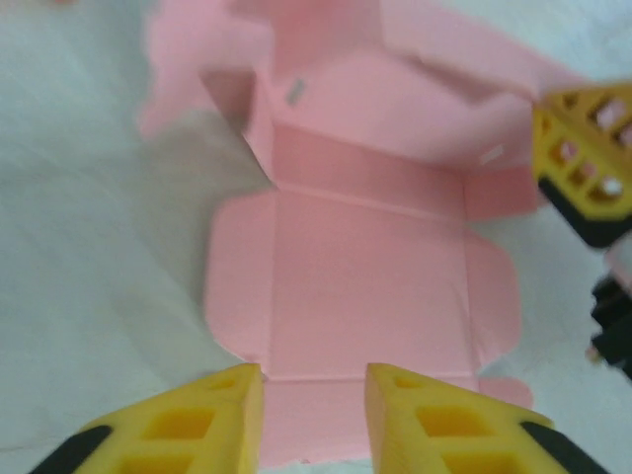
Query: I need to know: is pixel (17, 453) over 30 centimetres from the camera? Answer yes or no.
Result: No
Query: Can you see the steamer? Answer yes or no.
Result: No
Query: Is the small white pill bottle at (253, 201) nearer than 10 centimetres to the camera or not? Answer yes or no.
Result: No small white pill bottle in view, so I can't say.
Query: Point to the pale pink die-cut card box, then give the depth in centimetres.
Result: (365, 285), 22.9 centimetres
